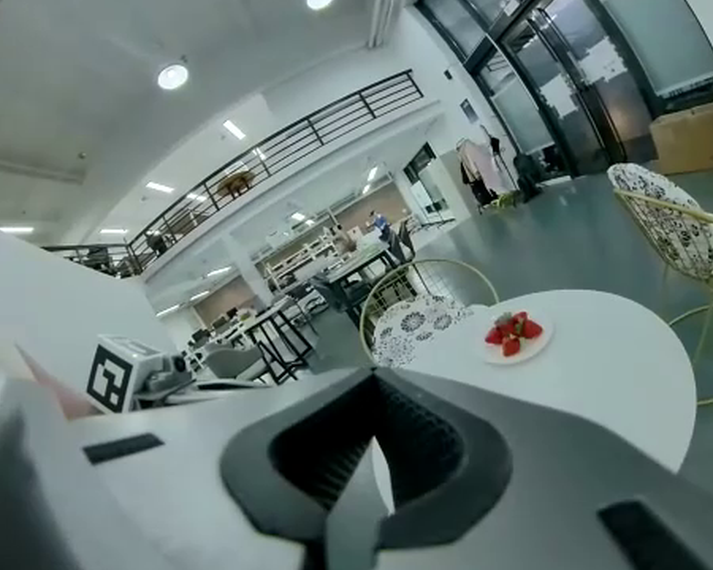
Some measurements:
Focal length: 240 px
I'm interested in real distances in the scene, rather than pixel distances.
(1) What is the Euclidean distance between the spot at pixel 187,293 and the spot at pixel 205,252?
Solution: 1.3 metres.
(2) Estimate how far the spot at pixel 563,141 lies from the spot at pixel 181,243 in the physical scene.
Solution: 7.3 metres.
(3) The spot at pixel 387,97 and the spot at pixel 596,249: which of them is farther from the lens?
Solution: The spot at pixel 387,97.
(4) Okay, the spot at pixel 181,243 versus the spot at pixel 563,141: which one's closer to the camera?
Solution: The spot at pixel 563,141.
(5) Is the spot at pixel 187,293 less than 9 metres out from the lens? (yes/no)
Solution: Yes.
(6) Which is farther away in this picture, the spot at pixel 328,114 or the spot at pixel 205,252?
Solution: The spot at pixel 205,252.
